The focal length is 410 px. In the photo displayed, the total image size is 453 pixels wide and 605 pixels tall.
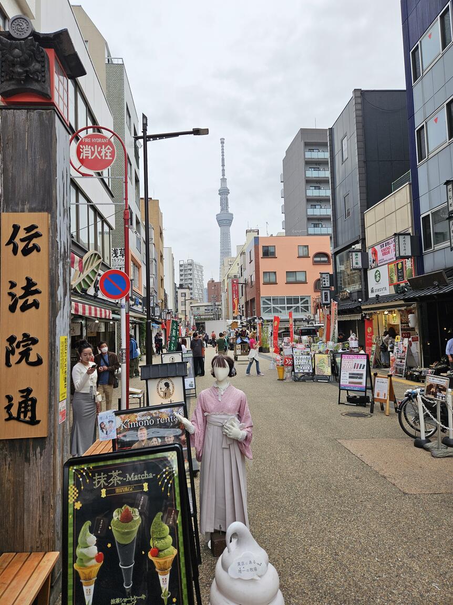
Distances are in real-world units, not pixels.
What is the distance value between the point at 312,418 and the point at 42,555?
7611mm

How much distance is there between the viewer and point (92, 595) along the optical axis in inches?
97.0

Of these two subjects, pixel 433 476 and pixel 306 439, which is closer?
pixel 433 476

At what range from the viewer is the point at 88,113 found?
658 inches

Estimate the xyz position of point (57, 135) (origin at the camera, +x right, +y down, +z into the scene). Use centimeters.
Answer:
(-151, -149, 365)

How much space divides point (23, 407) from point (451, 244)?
1384cm

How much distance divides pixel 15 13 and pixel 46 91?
23.8 ft

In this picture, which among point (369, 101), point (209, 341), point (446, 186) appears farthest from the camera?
point (209, 341)

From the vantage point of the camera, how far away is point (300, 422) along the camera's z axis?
31.0ft

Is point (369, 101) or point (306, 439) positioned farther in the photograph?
point (369, 101)

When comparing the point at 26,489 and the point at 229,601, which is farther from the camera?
the point at 26,489

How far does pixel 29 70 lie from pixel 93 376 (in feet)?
15.6

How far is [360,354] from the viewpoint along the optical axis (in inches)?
459

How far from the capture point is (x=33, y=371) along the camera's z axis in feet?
10.9

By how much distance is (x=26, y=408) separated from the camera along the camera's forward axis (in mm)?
3307

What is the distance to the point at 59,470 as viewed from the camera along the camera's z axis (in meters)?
3.40

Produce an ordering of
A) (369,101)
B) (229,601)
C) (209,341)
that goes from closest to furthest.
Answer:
1. (229,601)
2. (369,101)
3. (209,341)

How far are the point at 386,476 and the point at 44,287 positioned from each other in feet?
17.2

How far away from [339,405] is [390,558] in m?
7.82

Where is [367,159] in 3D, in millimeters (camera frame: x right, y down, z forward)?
(8890, -9023, 25781)

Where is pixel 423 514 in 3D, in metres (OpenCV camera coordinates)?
(2.24, 2.41, 4.65)

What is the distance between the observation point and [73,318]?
12.1 metres

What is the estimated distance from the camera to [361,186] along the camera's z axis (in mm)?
25578
